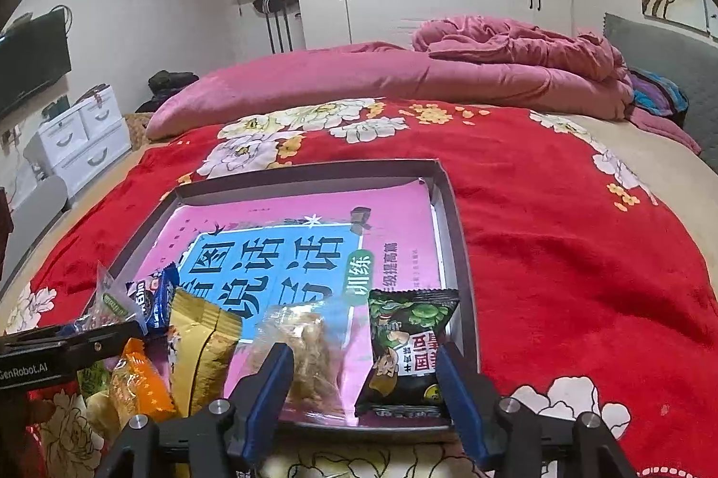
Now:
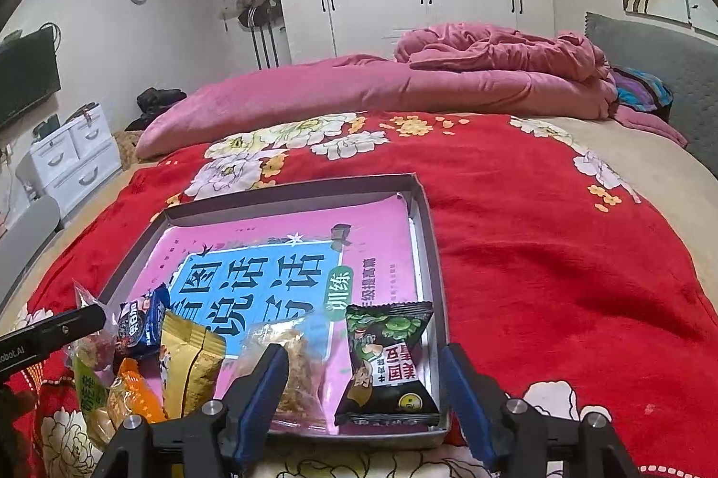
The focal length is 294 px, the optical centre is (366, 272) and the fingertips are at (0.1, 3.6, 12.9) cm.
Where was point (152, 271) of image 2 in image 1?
[161, 250]
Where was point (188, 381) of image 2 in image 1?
[198, 364]
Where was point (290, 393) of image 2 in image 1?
[308, 380]
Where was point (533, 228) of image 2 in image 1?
[554, 222]
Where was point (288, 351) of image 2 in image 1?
[305, 339]
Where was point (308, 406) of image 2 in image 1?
[327, 394]
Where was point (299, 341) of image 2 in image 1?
[318, 325]
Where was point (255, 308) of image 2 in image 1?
[269, 290]
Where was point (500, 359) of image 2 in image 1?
[521, 352]
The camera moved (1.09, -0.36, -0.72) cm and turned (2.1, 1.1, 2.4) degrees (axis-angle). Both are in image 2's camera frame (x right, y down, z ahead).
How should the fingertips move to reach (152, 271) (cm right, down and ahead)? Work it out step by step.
Match in image 1: (161, 250)
Lens distortion: too large to triangulate
Depth: about 25.7 cm
Right of the camera: about -23.2 cm
Down from the camera: about -0.1 cm
From the fingertips = (right, down, depth) - fingertips = (-23.2, -0.1, 25.7) - (0.1, 3.6, 12.9) = (-23.3, -3.7, 12.8) cm
Is that point where the fingertips would close? no
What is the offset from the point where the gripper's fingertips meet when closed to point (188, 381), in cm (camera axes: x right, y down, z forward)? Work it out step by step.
Match in image 1: (198, 364)
Lens distortion: too large to triangulate
Depth: about 10.1 cm
Right of the camera: about -7.5 cm
Down from the camera: about 4.6 cm
From the fingertips = (right, down, depth) - fingertips = (-7.5, 4.6, 10.1) - (0.1, 3.6, 12.9) = (-7.6, 1.0, -2.8) cm
Is that point where the fingertips would close? no
